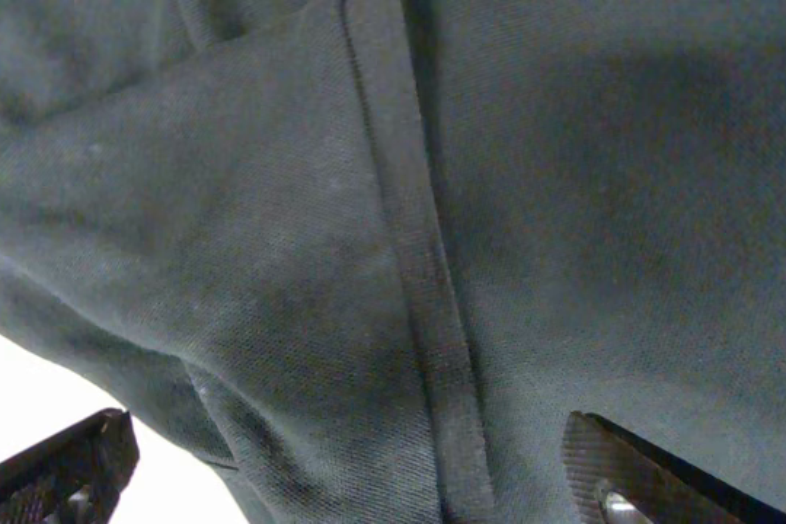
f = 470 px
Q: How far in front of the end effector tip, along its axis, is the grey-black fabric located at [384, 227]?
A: ~4.9 cm
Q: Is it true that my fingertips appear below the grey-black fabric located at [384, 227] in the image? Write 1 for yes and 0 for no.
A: 1
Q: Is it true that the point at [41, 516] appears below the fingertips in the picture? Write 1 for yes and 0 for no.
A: 1
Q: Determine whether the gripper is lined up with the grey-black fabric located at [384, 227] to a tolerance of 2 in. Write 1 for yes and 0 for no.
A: 1
